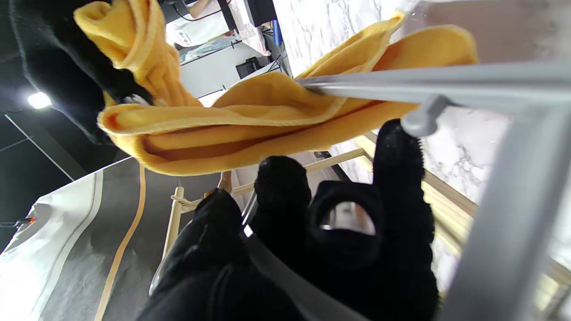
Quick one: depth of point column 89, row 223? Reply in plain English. In this image, the depth of point column 89, row 223 is roughly 789 millimetres.
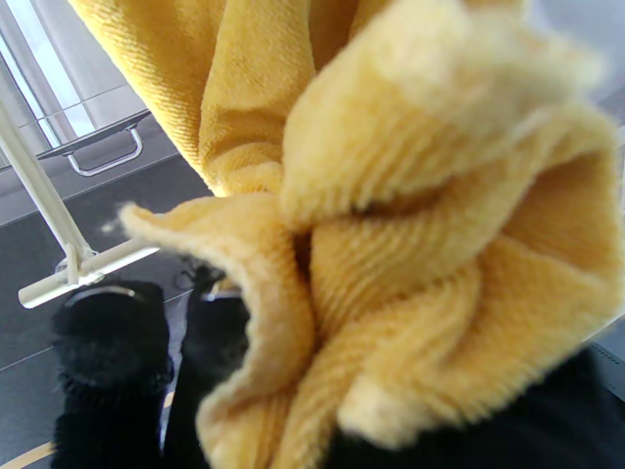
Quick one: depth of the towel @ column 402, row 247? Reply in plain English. In this image, the depth of the towel @ column 402, row 247 is roughly 54 millimetres.
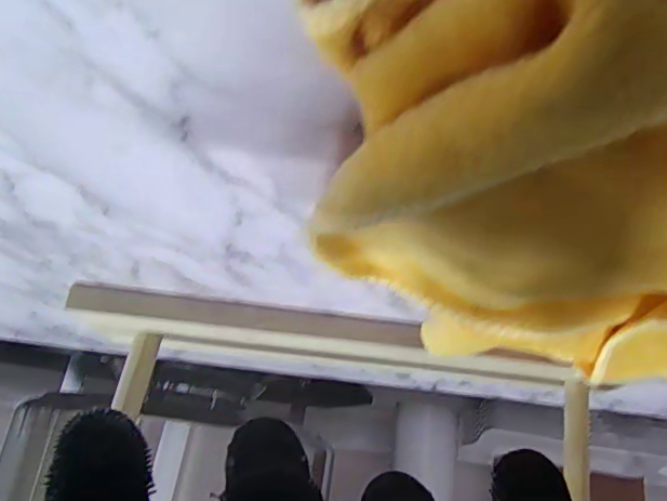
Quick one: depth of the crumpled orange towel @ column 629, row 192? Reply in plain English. In this image, the depth of the crumpled orange towel @ column 629, row 192 is roughly 125 millimetres.
